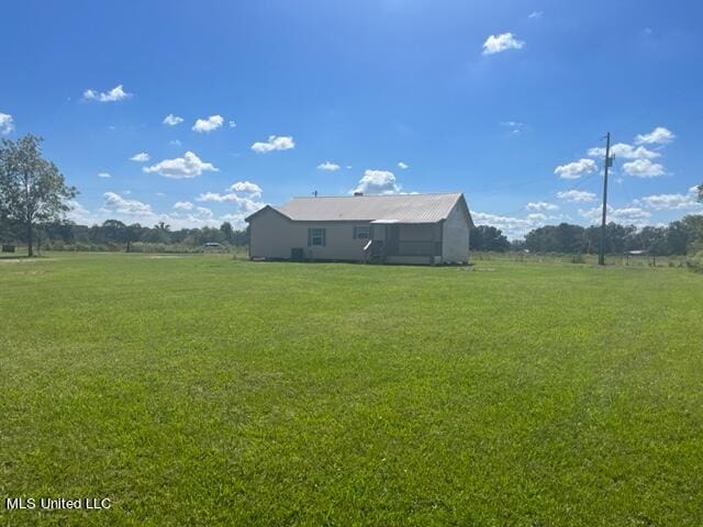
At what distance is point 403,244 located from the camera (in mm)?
28641

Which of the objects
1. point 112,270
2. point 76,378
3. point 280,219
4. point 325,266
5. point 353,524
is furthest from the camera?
point 280,219

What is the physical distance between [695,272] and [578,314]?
18.7 m

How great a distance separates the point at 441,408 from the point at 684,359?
12.0 ft

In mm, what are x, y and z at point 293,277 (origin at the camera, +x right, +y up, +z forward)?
(-1981, -472, 17047)

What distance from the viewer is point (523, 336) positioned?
7.09 metres

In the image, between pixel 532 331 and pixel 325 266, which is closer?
pixel 532 331

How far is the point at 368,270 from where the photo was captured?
21.0m

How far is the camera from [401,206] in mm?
30391

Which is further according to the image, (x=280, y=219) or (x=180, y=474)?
(x=280, y=219)

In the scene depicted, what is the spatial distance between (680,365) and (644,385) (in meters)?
1.16

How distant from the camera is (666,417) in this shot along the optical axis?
4.06 meters

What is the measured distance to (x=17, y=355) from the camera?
5.80 meters

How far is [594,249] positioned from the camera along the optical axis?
7512 cm

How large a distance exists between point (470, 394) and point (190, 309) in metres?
6.44

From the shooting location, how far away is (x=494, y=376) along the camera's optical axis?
5117mm

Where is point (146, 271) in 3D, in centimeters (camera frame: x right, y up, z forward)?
(-803, -32, 1944)

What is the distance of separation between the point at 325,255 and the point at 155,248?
3052 centimetres

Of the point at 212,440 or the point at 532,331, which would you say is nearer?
the point at 212,440

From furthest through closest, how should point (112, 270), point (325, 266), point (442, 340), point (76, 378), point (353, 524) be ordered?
point (325, 266), point (112, 270), point (442, 340), point (76, 378), point (353, 524)

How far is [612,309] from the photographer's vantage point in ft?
32.9

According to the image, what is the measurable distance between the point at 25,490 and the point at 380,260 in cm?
2572

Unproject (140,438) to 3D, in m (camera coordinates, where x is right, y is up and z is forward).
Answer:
(-1.50, -1.24, 3.52)
